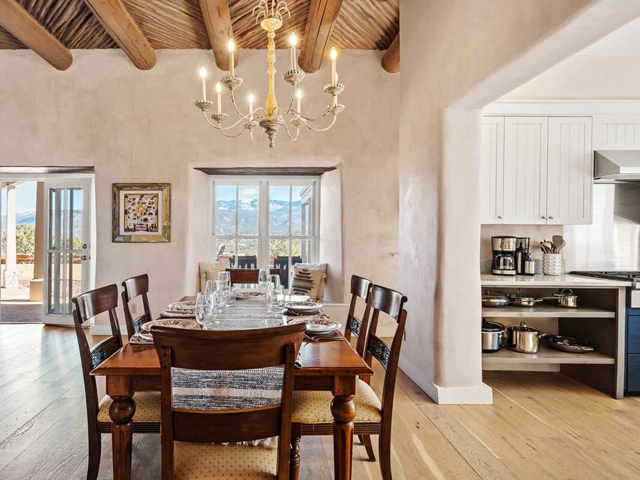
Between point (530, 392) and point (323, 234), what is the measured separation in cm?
278

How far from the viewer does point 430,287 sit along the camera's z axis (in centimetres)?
319

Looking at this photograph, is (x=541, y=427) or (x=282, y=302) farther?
(x=541, y=427)

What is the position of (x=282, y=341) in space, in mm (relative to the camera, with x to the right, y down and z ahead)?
(-108, 284, 1178)

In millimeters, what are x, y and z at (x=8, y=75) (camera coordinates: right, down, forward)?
(-3530, -1858, 4713)

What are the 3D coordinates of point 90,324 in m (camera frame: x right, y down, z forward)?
(-2.96, 1.09, 5.29)

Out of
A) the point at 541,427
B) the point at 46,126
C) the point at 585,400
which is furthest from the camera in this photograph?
the point at 46,126

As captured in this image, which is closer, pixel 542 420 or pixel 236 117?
pixel 542 420

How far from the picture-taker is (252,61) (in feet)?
16.0

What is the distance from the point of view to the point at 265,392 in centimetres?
142

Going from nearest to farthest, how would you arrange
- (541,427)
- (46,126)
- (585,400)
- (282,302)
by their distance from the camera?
(282,302) < (541,427) < (585,400) < (46,126)

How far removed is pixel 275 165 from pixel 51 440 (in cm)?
339

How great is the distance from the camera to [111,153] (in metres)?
4.76

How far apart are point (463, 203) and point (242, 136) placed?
108 inches

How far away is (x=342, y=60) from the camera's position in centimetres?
496

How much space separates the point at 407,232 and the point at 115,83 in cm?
366

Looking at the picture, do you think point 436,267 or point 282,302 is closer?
point 282,302

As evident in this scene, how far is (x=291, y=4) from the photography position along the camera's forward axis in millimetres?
4128

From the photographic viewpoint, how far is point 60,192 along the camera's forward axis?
5.35 metres

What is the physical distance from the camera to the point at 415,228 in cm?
354

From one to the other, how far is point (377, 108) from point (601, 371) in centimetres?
331

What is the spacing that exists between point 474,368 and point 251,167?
10.2 feet

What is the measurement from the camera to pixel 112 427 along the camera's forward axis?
4.70 feet
